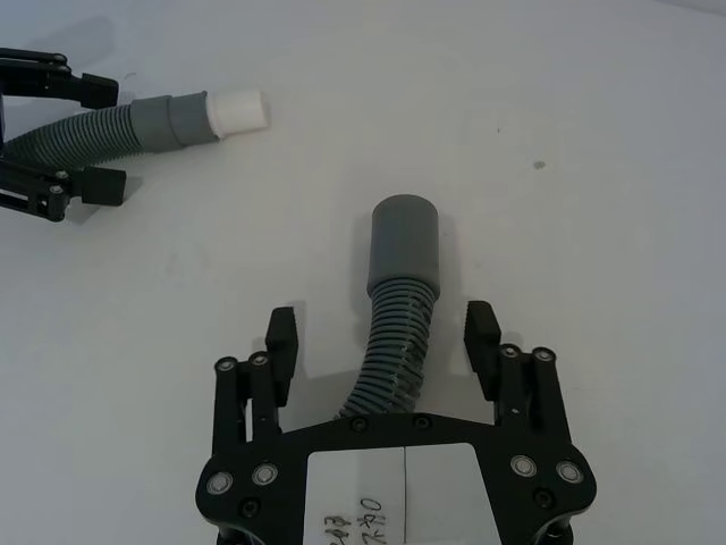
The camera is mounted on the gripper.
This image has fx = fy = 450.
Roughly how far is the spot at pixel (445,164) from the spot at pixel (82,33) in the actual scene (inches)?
Best guess: 10.0 inches.
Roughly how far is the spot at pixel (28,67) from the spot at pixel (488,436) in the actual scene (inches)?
Best guess: 9.9 inches.
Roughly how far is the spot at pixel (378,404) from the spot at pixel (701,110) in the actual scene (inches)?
Best guess: 7.6 inches.
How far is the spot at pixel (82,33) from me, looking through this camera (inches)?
Its depth is about 11.1 inches.
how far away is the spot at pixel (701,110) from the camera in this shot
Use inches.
Estimated at 7.8 inches.
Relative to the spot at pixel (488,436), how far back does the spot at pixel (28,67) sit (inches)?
Roughly 3.7 inches.
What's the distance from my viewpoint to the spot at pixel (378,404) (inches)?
5.8 inches, roughly.
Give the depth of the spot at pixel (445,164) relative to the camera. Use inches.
7.9 inches.
